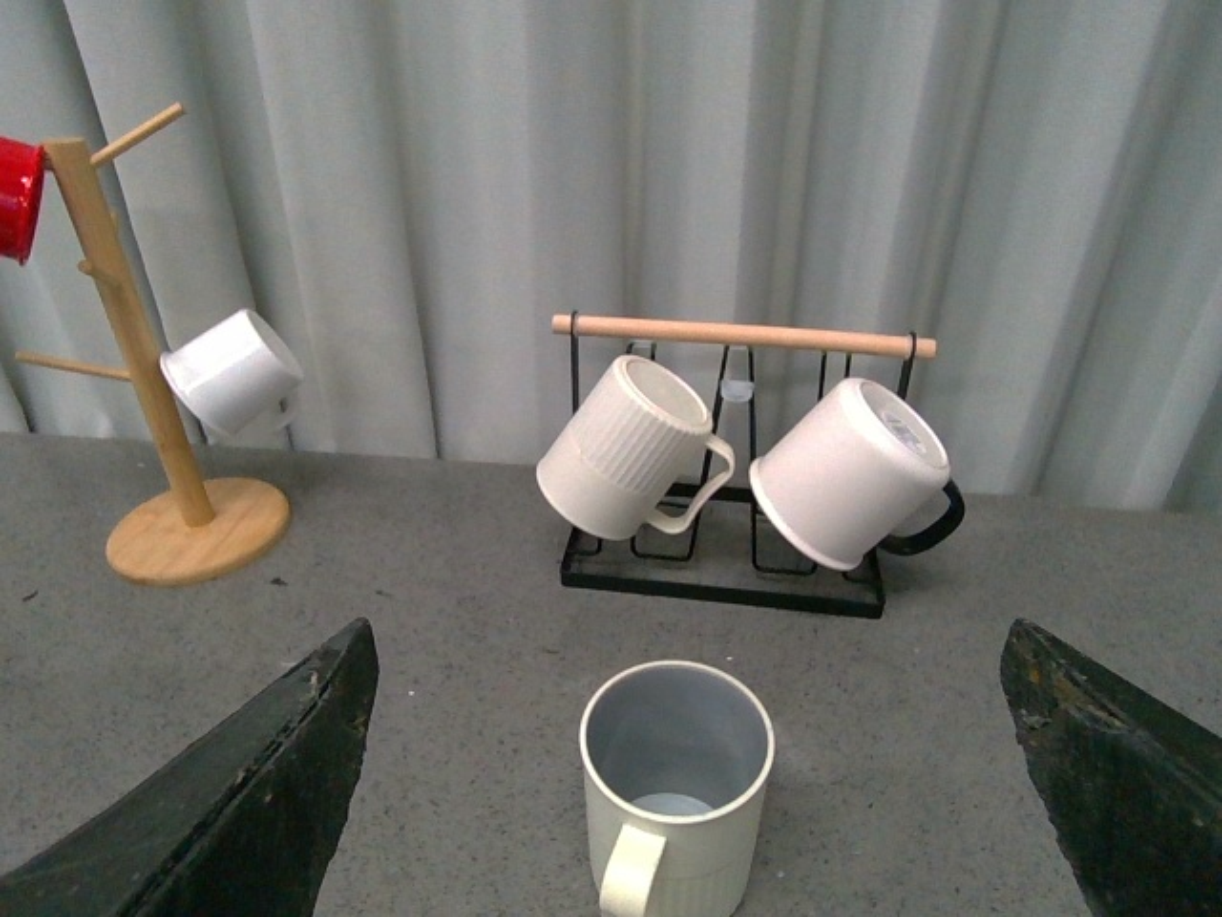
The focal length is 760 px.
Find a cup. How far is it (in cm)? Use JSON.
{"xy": [676, 784], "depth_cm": 39.7}
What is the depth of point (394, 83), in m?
0.55
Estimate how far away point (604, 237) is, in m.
0.59
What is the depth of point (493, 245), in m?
0.60
